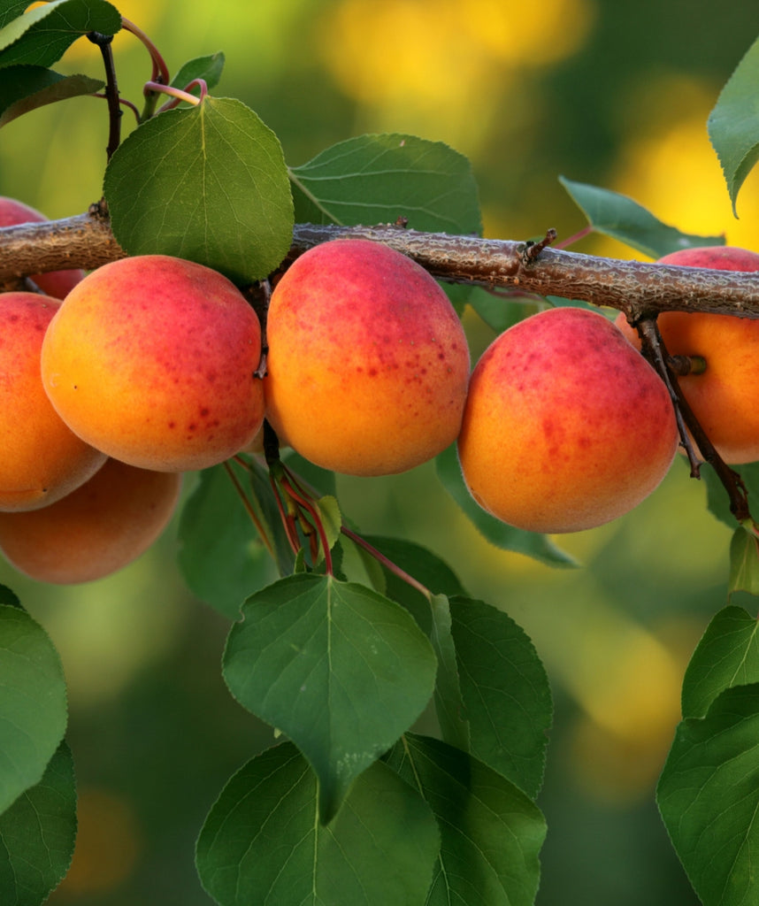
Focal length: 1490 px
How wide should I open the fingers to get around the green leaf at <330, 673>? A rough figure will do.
42 millimetres
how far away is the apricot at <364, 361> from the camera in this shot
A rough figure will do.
322 millimetres
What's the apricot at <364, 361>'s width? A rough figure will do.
45 millimetres
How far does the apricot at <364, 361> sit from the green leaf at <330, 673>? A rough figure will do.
67 millimetres
